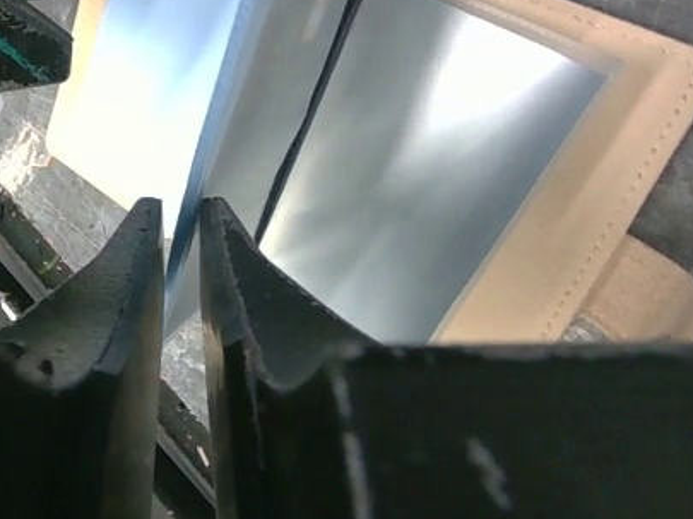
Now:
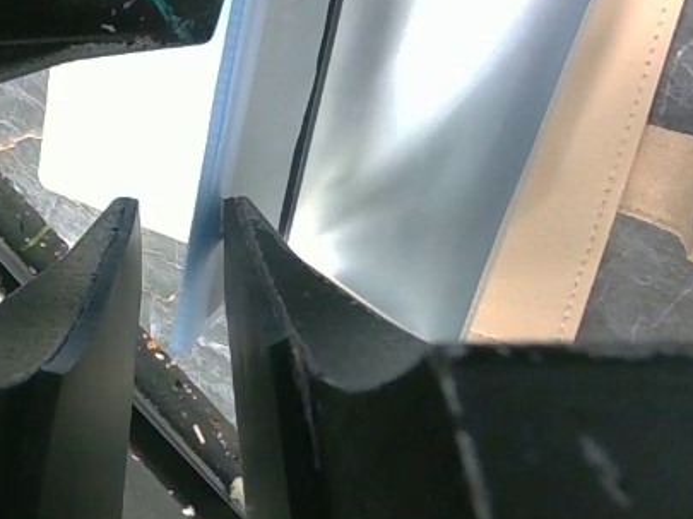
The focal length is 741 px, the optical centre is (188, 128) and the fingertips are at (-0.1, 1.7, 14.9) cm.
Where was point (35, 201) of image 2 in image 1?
[41, 226]
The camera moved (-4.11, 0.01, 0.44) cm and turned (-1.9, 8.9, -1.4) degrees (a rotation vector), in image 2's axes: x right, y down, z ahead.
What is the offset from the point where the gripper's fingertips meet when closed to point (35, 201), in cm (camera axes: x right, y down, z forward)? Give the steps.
Same point in image 1: (41, 226)
Lens distortion: small
Corrected for the turn = (41, 226) rotated by (1.9, -8.9, 1.4) degrees = (-85, 200)
Parallax in x = -85 - 35 = -120 px
Pixels from centre = -85 - 188 = -273 px
Depth = (focal length * move right - pixels from centre * move ahead) / parallax = (741 * (-4.11) - (-273) * 0.44) / (-120) = (-3045.51 - (-120.12)) / (-120) = -2925.39 / (-120) = 24.4 cm
Right of the camera = (x - centre x) * depth / focal length = (35 - 188) * 24.4 / 741 = -5.0 cm
Down from the camera = (y - centre y) * depth / focal length = (201 - 128) * 24.4 / 741 = 2.4 cm
Offset = (right, down, depth) - fingertips = (-5.0, 2.4, 24.4) - (-0.1, 1.7, 14.9) = (-4.9, 0.7, 9.5) cm
Between the fingers? no
